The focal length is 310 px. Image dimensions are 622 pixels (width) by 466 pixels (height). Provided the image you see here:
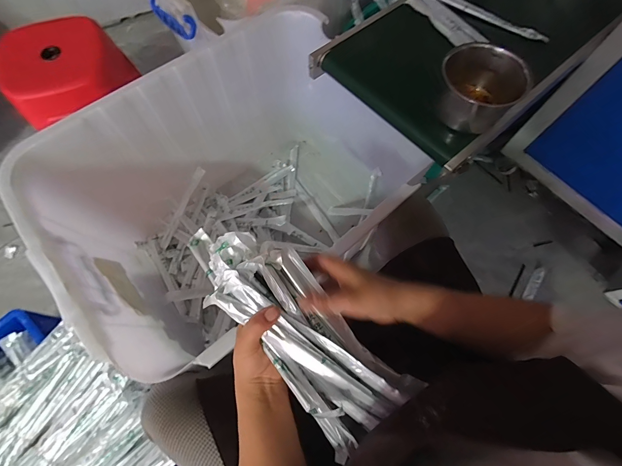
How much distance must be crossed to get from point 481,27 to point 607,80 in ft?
1.28

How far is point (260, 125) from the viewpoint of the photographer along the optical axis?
914 millimetres

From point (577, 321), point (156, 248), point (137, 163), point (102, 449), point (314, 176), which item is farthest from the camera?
point (314, 176)

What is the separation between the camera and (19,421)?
0.56m

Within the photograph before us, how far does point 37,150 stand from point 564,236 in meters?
1.33

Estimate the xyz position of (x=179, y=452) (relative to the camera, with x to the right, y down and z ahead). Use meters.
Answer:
(-0.178, 0.298, 0.428)

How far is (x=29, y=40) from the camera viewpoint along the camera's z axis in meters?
0.81

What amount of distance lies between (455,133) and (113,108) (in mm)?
640

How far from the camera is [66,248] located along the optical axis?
561mm

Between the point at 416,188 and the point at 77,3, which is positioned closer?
the point at 416,188

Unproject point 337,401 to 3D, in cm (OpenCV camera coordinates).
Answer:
(2.9, 17.6, 32.5)

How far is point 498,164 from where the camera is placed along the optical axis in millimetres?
1011

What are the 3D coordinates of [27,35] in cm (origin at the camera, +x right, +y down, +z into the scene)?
(-72.4, -50.6, 82.1)

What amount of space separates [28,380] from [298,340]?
0.58m

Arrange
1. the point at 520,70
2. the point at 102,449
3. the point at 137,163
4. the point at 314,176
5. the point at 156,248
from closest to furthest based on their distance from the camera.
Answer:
the point at 520,70
the point at 102,449
the point at 137,163
the point at 156,248
the point at 314,176

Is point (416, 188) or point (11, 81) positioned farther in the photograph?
point (11, 81)

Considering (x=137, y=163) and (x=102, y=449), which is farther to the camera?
(x=137, y=163)

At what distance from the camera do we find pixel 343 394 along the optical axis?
31.8 centimetres

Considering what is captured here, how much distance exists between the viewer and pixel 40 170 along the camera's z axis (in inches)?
22.25

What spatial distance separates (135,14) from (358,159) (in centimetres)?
107.0

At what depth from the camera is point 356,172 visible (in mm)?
925

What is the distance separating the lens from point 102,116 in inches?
24.12

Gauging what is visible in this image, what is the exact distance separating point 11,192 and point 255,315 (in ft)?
1.65
